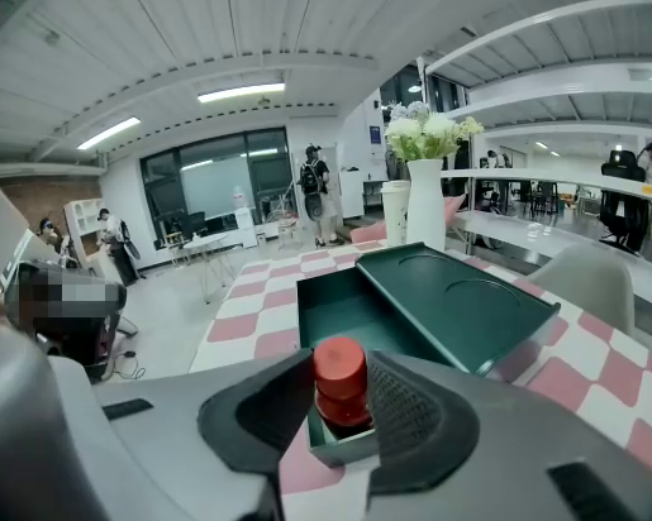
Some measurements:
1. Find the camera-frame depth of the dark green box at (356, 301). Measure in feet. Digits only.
1.0
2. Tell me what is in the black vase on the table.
The vase is white; it holds flowers.
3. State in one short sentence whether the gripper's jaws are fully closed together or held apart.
The jaws are held apart, with a red-topped object between them.
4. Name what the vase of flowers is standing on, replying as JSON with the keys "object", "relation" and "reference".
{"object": "vase of flowers", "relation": "on", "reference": "table"}
